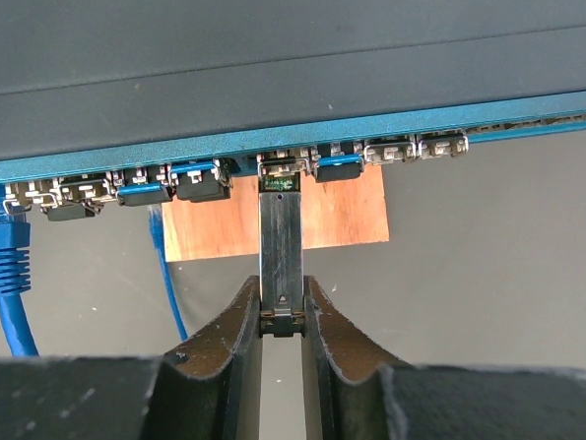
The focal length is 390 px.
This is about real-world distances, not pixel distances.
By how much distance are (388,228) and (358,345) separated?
322 millimetres

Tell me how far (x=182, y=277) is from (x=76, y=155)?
1.007 feet

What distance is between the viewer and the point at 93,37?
0.308 feet

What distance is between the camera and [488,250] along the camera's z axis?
40.1cm

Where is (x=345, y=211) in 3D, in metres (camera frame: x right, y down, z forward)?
(0.052, -0.009, 0.389)

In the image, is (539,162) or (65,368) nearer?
(65,368)

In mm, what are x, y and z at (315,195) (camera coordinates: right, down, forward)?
(23, -24, 388)

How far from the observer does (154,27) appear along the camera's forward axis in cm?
9.4

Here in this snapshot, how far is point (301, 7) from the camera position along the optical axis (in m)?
0.10

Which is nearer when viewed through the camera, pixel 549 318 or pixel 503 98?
pixel 503 98

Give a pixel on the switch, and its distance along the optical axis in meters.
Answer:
[275, 69], 0.094 meters

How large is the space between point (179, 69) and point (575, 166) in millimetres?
463

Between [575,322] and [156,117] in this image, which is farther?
[575,322]

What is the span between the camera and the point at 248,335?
0.293ft

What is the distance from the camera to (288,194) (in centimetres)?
12.1

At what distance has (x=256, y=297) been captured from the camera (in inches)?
4.65

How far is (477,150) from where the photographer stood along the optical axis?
41.1cm

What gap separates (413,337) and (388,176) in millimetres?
167
